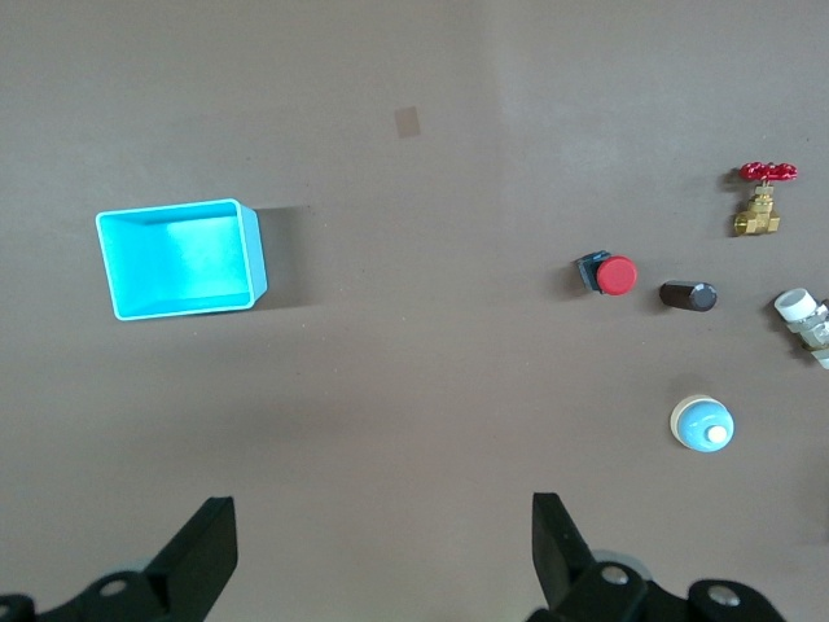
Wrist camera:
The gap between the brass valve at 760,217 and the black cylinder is 8 cm.
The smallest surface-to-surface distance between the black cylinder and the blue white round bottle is 11 cm.
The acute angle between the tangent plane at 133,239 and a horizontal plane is 82 degrees.
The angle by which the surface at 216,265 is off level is 0 degrees.
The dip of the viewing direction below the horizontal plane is 81 degrees.
